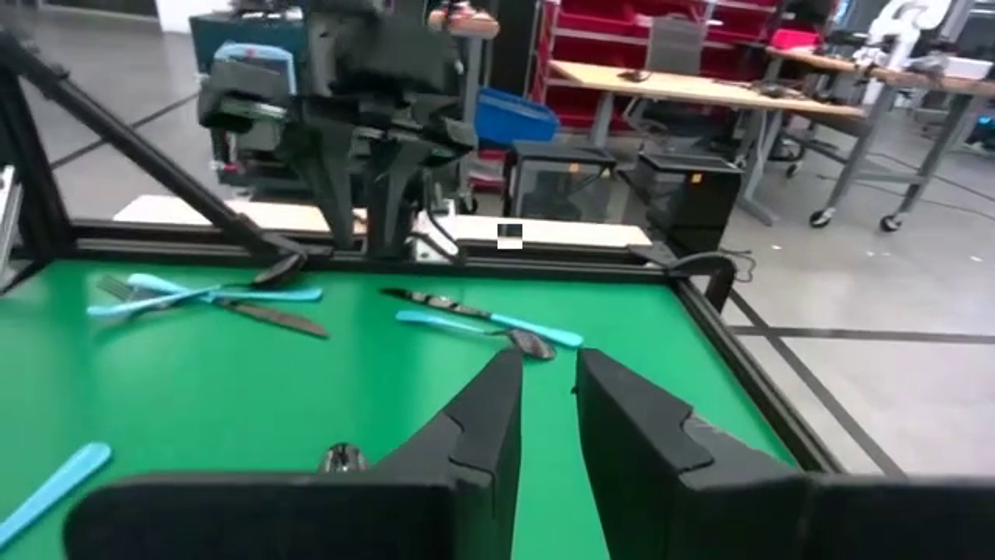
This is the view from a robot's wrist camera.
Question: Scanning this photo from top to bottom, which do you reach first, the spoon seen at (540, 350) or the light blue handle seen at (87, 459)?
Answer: the spoon

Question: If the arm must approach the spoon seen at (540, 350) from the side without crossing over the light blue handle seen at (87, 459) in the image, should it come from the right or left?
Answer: right

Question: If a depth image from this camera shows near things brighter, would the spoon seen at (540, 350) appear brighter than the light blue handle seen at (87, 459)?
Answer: no

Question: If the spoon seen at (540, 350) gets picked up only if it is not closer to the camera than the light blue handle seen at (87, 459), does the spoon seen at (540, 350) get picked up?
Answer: yes

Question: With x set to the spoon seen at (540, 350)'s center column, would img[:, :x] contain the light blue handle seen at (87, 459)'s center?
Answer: yes

